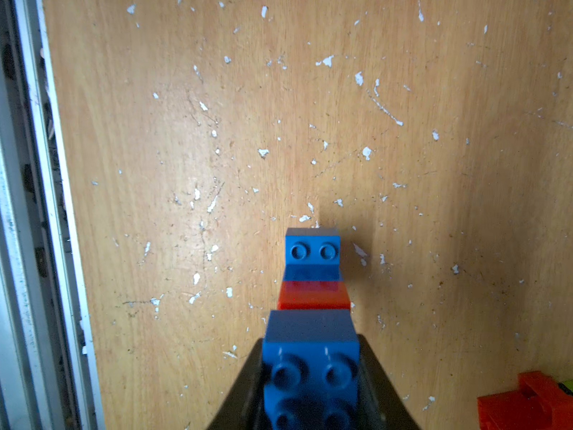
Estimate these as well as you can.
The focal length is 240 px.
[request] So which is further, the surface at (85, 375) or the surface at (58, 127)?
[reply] The surface at (85, 375)
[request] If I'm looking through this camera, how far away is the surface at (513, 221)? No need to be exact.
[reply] Approx. 18 cm
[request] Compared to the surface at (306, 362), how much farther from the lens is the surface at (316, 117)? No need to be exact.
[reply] Approx. 10 cm
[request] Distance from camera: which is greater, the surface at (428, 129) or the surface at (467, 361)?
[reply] The surface at (467, 361)
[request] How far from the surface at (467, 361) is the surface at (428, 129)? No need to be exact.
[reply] Approx. 19 cm
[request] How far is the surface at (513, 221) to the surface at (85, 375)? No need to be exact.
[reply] Approx. 42 cm
